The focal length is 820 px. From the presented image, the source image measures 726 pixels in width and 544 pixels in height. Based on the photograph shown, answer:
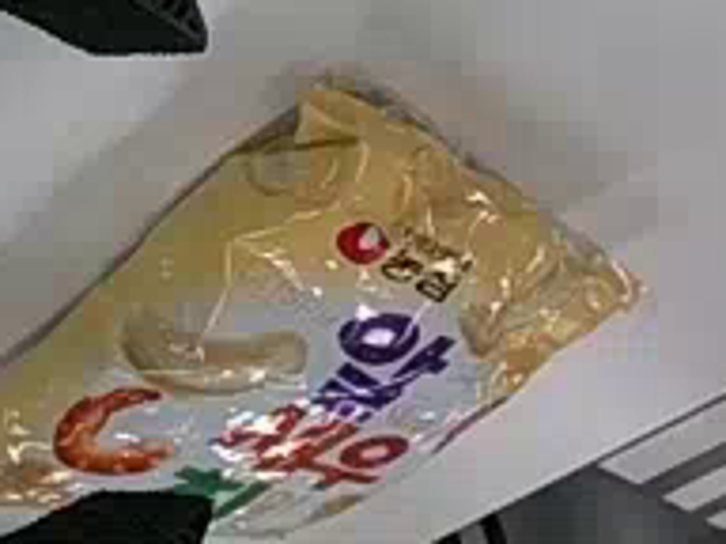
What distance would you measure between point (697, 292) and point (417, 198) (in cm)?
26.3

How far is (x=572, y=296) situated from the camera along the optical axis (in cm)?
31.6

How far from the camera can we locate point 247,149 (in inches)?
10.93

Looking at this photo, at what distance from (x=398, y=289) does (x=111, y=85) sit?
10.6 cm

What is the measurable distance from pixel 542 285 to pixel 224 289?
0.112 metres

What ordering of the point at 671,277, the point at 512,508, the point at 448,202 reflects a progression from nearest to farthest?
the point at 448,202 < the point at 671,277 < the point at 512,508

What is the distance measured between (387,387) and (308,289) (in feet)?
0.188

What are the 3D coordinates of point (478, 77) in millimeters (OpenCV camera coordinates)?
(40, -67, 282)

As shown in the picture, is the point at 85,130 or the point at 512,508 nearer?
the point at 85,130

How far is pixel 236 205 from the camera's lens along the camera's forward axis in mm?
265

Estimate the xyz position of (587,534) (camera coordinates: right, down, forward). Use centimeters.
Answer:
(114.3, 134.0, 404.6)

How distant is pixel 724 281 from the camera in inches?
17.66

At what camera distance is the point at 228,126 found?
27.8cm

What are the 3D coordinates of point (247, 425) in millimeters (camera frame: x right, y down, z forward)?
(-40, 56, 310)

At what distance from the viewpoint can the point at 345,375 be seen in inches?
11.77

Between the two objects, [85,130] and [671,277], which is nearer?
[85,130]

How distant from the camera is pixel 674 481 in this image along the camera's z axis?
369.0 centimetres

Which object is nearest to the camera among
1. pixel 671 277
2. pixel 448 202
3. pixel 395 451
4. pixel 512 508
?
pixel 448 202

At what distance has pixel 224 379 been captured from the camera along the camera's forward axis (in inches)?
11.58

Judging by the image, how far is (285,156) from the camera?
0.258 metres

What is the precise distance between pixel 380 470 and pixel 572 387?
0.651 feet

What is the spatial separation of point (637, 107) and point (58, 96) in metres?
0.202
